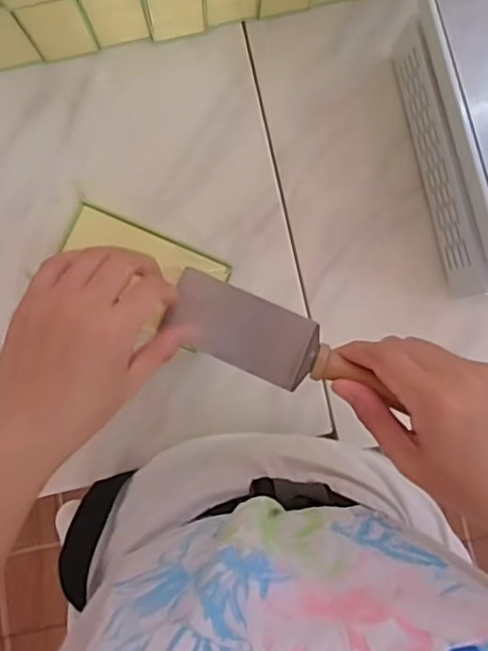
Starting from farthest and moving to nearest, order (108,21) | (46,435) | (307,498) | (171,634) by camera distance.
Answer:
(108,21)
(307,498)
(46,435)
(171,634)

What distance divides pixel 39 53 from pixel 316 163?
0.360 meters

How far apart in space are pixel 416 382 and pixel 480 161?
31.5 centimetres

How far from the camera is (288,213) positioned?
667 millimetres

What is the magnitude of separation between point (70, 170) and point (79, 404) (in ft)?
1.405

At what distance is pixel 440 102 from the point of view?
56.2 centimetres

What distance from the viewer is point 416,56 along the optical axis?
598 millimetres

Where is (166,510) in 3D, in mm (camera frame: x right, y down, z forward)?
(-61, 138, 471)

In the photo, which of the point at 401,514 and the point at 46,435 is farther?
the point at 401,514

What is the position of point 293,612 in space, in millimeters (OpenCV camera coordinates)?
(21, 123, 280)

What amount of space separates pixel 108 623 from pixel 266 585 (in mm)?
75

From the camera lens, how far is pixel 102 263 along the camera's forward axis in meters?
0.326

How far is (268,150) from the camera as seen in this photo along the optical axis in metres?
0.664

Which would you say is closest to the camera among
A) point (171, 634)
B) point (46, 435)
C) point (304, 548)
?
point (171, 634)

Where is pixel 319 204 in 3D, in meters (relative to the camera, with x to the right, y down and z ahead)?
(0.090, -0.146, 0.663)

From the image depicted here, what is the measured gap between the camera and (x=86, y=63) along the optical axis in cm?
66.0

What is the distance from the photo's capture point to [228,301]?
1.285 ft

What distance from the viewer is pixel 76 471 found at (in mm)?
625

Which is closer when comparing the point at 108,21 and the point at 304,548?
the point at 304,548

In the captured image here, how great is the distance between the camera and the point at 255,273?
2.175 ft

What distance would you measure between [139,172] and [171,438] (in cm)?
30.8

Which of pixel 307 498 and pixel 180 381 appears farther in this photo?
pixel 180 381

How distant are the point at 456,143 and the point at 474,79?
6.4 centimetres
